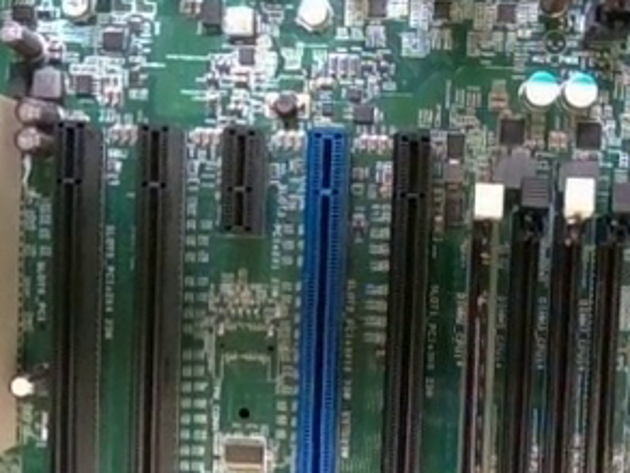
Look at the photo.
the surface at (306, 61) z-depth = 0.215 metres
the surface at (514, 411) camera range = 0.202 metres
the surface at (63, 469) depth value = 0.210 metres
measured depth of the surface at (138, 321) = 0.209 metres
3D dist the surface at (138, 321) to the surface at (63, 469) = 0.041 metres
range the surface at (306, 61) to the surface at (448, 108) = 0.037 metres
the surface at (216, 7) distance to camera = 0.217 metres
